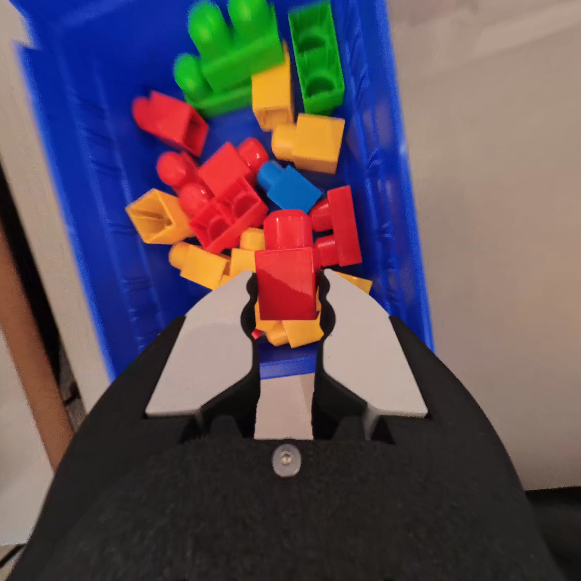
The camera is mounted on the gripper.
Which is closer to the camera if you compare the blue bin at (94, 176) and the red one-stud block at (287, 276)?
the red one-stud block

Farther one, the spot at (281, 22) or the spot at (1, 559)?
the spot at (1, 559)

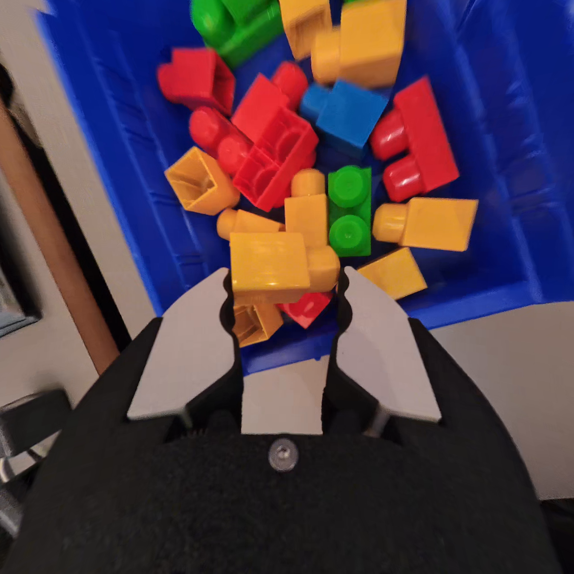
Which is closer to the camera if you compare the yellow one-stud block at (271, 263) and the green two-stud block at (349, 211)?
the yellow one-stud block

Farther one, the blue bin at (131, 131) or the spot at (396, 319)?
the blue bin at (131, 131)

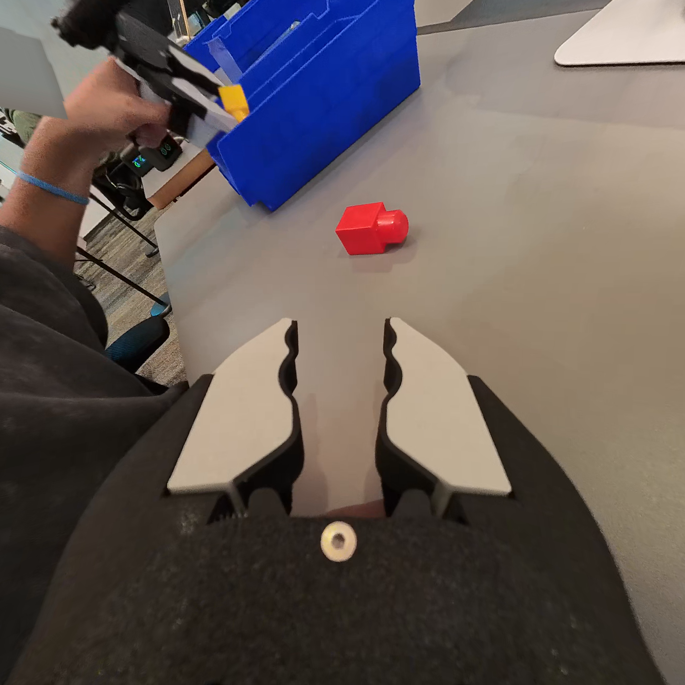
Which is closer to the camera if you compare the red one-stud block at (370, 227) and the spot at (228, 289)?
the red one-stud block at (370, 227)

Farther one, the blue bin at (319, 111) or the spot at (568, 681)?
the blue bin at (319, 111)

